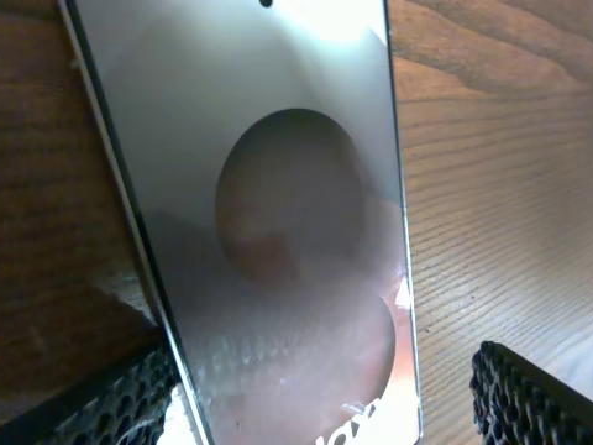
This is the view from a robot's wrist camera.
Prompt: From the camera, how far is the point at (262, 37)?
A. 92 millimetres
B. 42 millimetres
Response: A

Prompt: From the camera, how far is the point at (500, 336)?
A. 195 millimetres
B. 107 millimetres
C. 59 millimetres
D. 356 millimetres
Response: A

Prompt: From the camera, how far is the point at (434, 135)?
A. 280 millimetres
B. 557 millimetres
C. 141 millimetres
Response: C

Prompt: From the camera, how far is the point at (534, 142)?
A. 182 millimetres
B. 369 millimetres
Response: A

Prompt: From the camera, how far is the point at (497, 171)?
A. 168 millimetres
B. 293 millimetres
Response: A

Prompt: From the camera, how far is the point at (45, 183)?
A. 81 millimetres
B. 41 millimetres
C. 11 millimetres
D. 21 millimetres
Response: A

